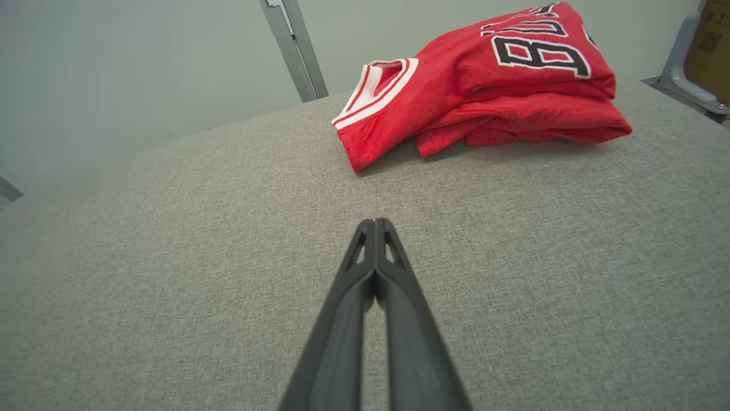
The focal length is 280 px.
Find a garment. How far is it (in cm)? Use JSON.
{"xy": [485, 80], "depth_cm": 20.5}
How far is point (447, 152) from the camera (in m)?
0.24
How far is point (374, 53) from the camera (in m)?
0.65
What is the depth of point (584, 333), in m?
0.14
